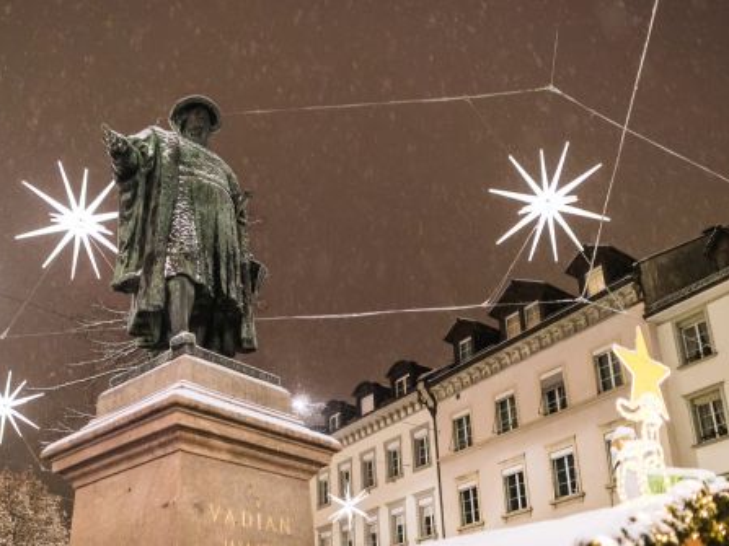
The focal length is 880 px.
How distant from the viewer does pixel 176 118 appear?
322 inches

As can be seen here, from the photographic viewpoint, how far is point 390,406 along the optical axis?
125ft

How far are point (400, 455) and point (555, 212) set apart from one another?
27.8 meters

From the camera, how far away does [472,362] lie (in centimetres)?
3423

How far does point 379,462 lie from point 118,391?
32.5 metres

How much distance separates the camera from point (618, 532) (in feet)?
16.3

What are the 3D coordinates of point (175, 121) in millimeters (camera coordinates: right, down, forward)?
(-1774, -1423, 8169)

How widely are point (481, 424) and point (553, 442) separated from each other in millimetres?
3748

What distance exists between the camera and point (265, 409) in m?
6.68

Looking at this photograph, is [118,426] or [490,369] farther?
[490,369]

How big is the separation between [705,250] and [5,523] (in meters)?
25.7

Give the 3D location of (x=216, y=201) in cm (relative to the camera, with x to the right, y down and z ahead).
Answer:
(-129, -62, 758)

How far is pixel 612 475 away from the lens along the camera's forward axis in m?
27.4

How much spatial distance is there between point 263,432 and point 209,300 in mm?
1487

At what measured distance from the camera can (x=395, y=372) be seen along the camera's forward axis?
39503 millimetres

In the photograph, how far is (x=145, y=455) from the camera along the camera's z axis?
5.99m

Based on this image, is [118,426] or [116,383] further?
[116,383]

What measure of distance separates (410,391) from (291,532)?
30912 mm

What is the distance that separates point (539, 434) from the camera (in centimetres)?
3102

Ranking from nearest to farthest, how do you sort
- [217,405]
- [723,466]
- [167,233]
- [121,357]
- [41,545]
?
[217,405]
[167,233]
[121,357]
[723,466]
[41,545]

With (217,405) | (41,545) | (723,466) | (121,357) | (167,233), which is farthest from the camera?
(41,545)

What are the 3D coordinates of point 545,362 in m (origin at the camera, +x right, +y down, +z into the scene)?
(6.31, 3.14, 31.52)

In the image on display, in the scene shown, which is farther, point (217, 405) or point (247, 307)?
point (247, 307)
